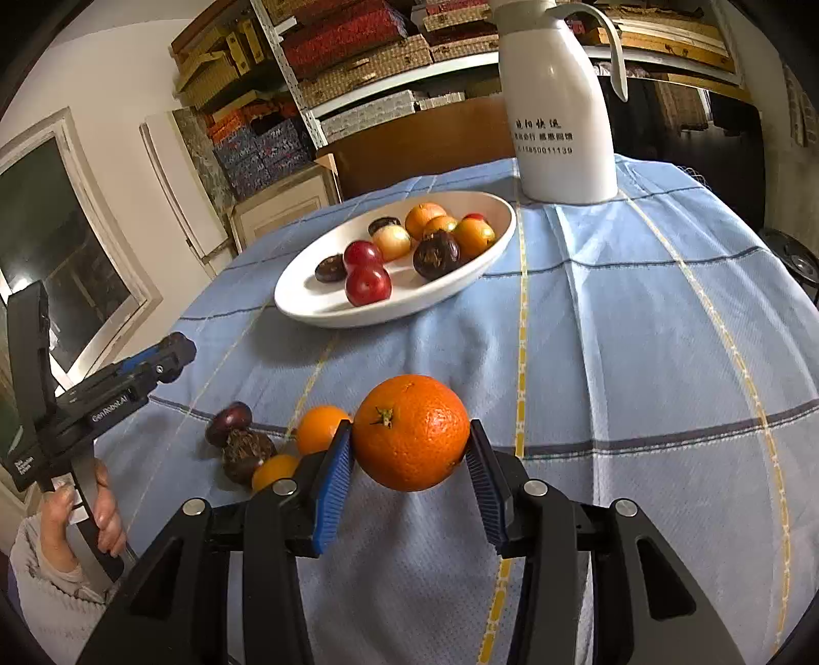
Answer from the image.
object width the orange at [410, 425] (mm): 39
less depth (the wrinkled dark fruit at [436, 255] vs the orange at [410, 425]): orange
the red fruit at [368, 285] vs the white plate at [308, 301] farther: white plate
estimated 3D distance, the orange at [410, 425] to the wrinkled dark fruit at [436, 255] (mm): 189
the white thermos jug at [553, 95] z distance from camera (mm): 244
